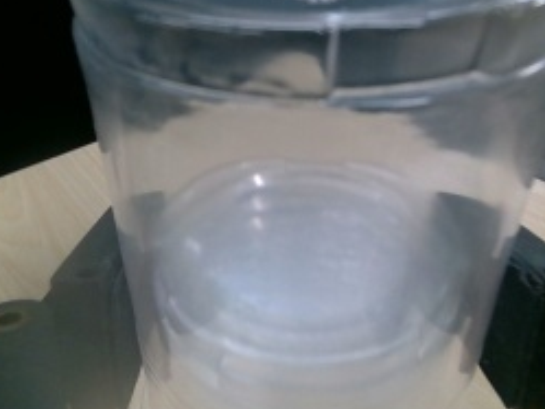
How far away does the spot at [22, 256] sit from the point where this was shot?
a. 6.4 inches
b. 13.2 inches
b. 13.2 inches
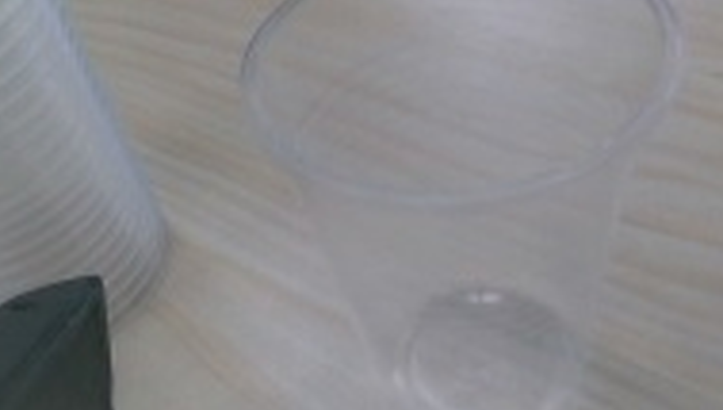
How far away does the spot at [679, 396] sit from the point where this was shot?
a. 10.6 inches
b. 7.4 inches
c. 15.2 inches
b. 7.4 inches
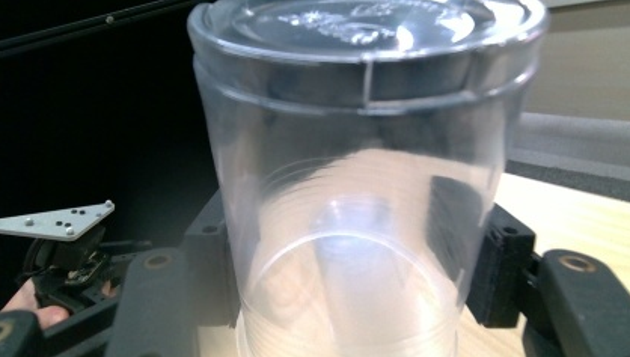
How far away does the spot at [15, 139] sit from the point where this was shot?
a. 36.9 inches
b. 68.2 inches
a. 36.9 inches
